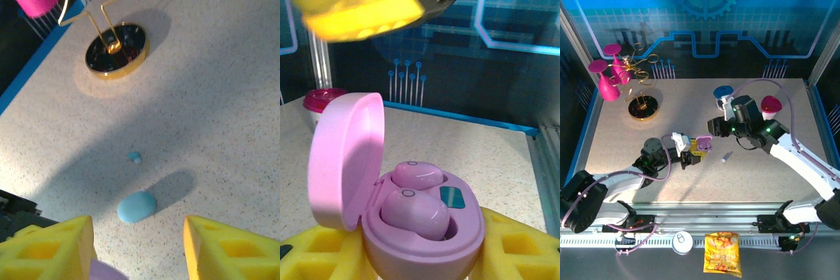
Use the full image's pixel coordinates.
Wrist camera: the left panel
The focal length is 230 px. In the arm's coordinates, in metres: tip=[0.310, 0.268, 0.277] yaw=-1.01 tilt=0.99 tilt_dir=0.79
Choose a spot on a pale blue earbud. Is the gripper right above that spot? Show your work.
Pale blue earbud: pixel (133, 156)
Going straight down, the gripper lands at: (200, 252)
Offset right in the picture ≈ -0.091 m
Offset up in the picture ≈ 0.153 m
Picture right, in the arm's axes = (cos(yaw), sin(yaw)) = (cos(-1.01), sin(-1.01)) = (0.532, -0.847)
Picture up, in the arm's axes = (-sin(yaw), cos(yaw)) = (0.847, 0.532)
Move = offset right × picture right + offset up × picture up = -0.091 × (0.532, -0.847) + 0.153 × (0.847, 0.532) = (0.081, 0.158) m
Goal = tip + move = (0.310, 0.268) + (0.081, 0.158) = (0.391, 0.426) m
Distance to move = √(0.081² + 0.158²) = 0.178 m
Lined up (within 0.02 m)? 0.178 ≥ 0.02, so no
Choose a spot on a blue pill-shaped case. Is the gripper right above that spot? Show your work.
Blue pill-shaped case: pixel (136, 206)
Going straight down, the gripper lands at: (200, 252)
Offset right in the picture ≈ -0.082 m
Offset up in the picture ≈ 0.063 m
Picture right, in the arm's axes = (cos(yaw), sin(yaw)) = (cos(-1.01), sin(-1.01)) = (0.532, -0.847)
Picture up, in the arm's axes = (-sin(yaw), cos(yaw)) = (0.847, 0.532)
Move = offset right × picture right + offset up × picture up = -0.082 × (0.532, -0.847) + 0.063 × (0.847, 0.532) = (0.010, 0.103) m
Goal = tip + move = (0.310, 0.268) + (0.010, 0.103) = (0.320, 0.371) m
Distance to move = √(0.010² + 0.103²) = 0.103 m
Lined up (within 0.02 m)? 0.103 ≥ 0.02, so no
